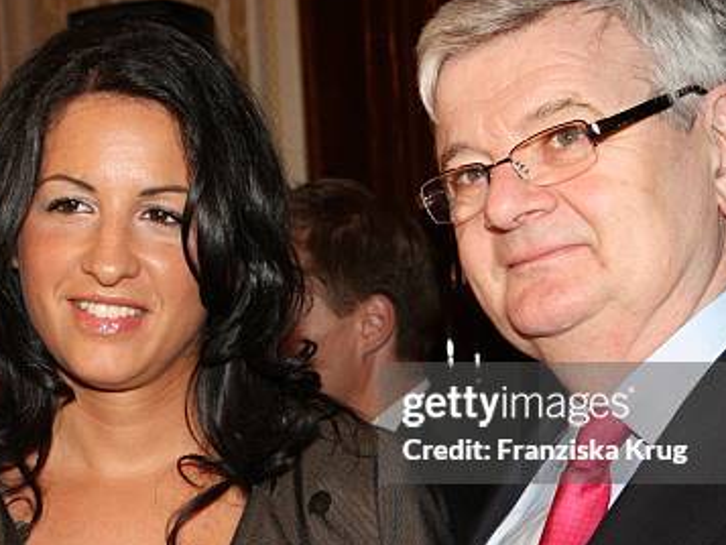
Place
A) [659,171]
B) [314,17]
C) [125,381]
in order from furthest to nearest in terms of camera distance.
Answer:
[314,17], [125,381], [659,171]

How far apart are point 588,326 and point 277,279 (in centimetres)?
64

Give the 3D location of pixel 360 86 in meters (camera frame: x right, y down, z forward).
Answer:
(-0.01, -0.56, 4.84)

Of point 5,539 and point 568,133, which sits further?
point 5,539

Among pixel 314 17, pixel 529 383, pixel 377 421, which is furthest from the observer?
pixel 314 17

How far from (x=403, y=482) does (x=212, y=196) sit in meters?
0.48

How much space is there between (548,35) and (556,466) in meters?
0.54

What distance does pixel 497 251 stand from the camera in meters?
1.90

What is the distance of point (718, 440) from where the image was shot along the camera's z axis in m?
1.69

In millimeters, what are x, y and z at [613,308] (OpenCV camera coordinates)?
(277, 40, 1786)

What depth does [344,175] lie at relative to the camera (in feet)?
15.7

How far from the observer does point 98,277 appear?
2.09 meters

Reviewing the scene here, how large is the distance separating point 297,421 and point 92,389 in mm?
302

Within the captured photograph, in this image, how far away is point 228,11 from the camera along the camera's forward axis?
5.01 m

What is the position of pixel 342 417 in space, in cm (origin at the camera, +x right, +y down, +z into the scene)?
(-3, 22, 236)

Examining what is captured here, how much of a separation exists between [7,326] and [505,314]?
81cm

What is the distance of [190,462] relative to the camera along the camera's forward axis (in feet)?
7.54

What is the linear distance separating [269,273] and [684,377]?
2.43 feet

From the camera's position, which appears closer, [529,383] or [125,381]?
[125,381]

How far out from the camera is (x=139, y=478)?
89.8 inches

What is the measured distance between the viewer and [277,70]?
4.94 meters

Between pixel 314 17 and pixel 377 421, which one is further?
pixel 314 17

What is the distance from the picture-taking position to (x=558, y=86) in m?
1.81
